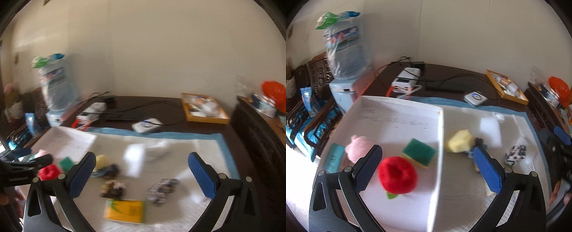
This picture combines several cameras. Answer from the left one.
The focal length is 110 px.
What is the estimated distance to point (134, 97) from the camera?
2.238 feet

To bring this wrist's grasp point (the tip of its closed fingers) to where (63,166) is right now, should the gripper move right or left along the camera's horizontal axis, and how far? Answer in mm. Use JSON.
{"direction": "left", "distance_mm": 212}

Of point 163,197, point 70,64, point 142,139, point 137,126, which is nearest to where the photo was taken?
point 163,197

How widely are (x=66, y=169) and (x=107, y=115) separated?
0.321 metres

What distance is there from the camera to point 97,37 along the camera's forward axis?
0.542 metres

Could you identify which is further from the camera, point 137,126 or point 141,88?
point 141,88

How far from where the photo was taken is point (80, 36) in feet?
1.753

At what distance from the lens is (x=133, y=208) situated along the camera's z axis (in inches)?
6.14

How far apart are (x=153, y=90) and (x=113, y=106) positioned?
0.278 m

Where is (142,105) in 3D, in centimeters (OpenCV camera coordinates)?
(0.0, -8.2, 58.3)

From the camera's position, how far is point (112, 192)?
18.5 cm

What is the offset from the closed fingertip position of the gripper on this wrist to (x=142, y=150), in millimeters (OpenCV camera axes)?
(0, 33, 129)

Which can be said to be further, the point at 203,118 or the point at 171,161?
the point at 203,118

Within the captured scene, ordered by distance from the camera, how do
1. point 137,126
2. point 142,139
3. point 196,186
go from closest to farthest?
1. point 196,186
2. point 142,139
3. point 137,126

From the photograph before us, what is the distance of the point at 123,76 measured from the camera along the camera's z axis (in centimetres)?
67.8

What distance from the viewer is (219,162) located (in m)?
0.250

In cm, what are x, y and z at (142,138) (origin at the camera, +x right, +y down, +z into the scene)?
(0.1, 5.8, 36.4)

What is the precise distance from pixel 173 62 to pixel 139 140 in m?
0.509

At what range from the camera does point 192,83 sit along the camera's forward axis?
24.39 inches

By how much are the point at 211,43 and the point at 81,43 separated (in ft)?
2.912

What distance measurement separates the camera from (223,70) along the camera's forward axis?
0.513m

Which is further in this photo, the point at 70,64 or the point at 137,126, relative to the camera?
the point at 70,64

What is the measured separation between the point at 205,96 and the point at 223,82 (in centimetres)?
18.1

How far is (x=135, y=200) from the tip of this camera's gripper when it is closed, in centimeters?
14.9

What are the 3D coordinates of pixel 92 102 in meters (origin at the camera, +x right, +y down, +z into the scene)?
(-0.318, -0.119, 0.649)

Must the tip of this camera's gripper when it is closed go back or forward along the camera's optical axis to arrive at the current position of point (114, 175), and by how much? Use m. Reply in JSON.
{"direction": "forward", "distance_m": 0.092}

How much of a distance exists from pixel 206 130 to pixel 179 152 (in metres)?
0.174
